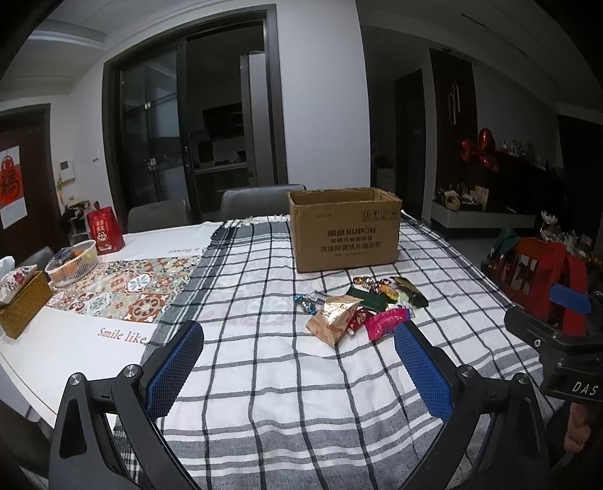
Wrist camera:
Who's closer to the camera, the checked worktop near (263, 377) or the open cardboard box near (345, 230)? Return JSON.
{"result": "checked worktop"}

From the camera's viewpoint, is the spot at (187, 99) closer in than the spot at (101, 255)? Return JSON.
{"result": false}

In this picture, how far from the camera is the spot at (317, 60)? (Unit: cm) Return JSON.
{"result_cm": 115}

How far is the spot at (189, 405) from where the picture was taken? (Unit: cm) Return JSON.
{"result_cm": 23}

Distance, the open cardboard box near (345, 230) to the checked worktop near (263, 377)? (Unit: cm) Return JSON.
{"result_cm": 31}

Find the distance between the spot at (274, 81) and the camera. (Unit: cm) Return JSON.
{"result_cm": 122}

